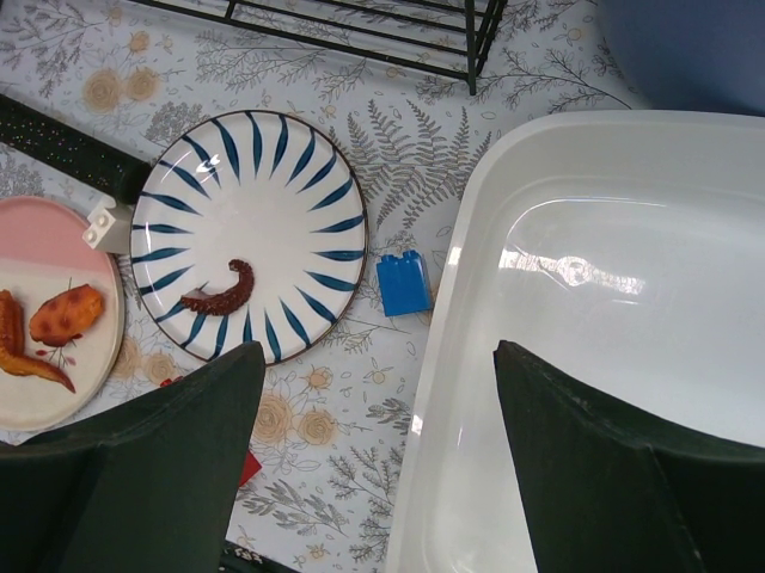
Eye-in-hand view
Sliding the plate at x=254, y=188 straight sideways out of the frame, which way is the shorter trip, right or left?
Left
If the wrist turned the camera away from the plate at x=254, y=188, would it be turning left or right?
Right
